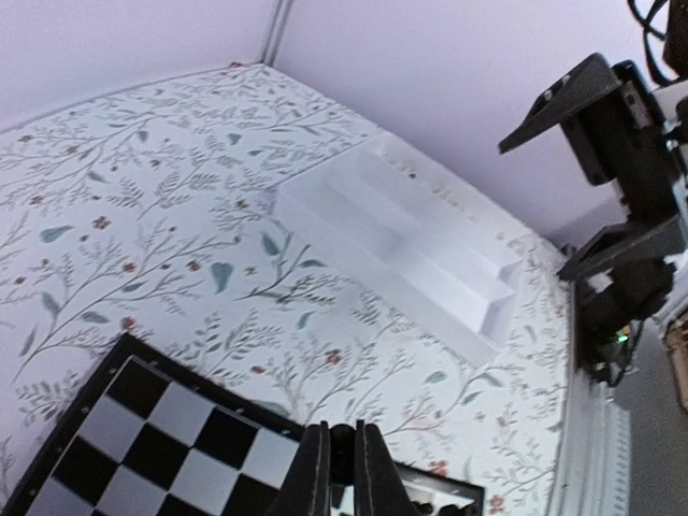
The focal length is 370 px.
Camera-to-surface at (596,310) range in cm? Use a full sentence.
Answer:
Relative to the camera, the surface at (596,310) sits at a depth of 42.2 centimetres.
nearer the camera? the surface at (485,66) or the surface at (510,392)
Use a full sentence.
Answer:
The nearer to the camera, of the surface at (485,66) and the surface at (510,392), is the surface at (510,392).
Can you estimate how far the surface at (510,392) is from the surface at (596,310) in cm? Use a full sentence.
Answer:
The 3D distance between the surface at (596,310) and the surface at (510,392) comes to 22.5 centimetres.
The surface at (417,249) is how far from the camera in cm? Use a full sentence.
Answer:
The depth of the surface at (417,249) is 41.2 centimetres.
quick q: the surface at (488,81) farther from cam than the surface at (432,428)?
Answer:
Yes
